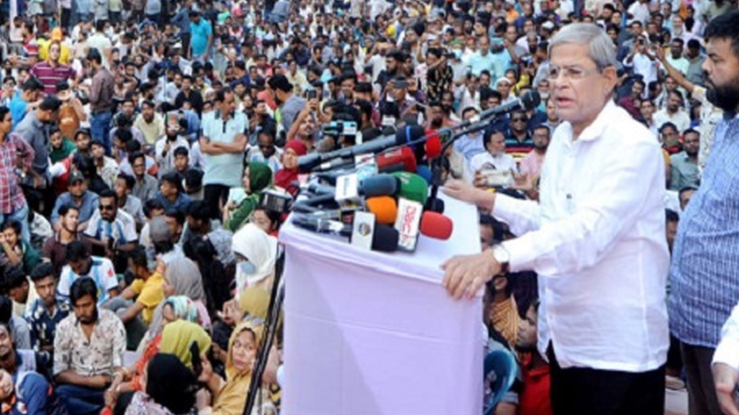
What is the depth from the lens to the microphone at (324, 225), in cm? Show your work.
Opposite edges: (291, 221), (398, 241)
True span across the view ≈ 26.0 cm
Apparent span = √((398 - 291)² + (241 - 221)²) = 109 px
Focal length ≈ 1210 px
Depth = focal length · true span / apparent span = 1210 · 26.0 / 109 = 288.6 cm
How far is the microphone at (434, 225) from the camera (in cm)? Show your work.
Opposite edges: (419, 225), (453, 225)
True span across the view ≈ 8.2 cm
Apparent span = 453 - 419 = 34 px
Depth = focal length · true span / apparent span = 1210 · 8.2 / 34 = 291.8 cm
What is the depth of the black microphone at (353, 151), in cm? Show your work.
Opposite edges: (297, 163), (425, 131)
True span across the view ≈ 35.9 cm
Apparent span = √((425 - 297)² + (163 - 131)²) = 132 px
Depth = focal length · true span / apparent span = 1210 · 35.9 / 132 = 329.1 cm
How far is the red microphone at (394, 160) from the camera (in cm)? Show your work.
Opposite edges: (376, 159), (416, 159)
True span across the view ≈ 11.0 cm
Apparent span = 416 - 376 = 40 px
Depth = focal length · true span / apparent span = 1210 · 11.0 / 40 = 332.8 cm
